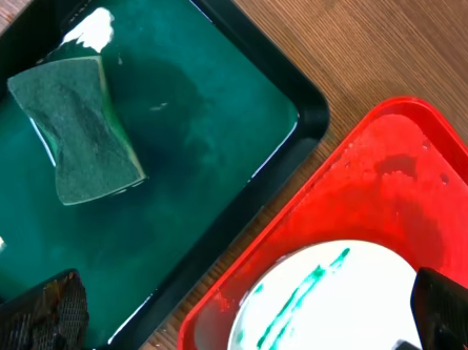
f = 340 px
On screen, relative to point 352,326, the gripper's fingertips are higher.
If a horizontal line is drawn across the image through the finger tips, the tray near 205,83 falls above it.
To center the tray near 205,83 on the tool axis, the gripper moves 1.3 inches left and 0.6 inches up.
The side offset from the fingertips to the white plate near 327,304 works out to 2.7 inches right.
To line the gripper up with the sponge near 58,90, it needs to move 4.6 inches left.
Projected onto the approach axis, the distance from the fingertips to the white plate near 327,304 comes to 5.7 inches.
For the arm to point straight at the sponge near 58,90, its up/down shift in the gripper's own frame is 0.9 inches up.
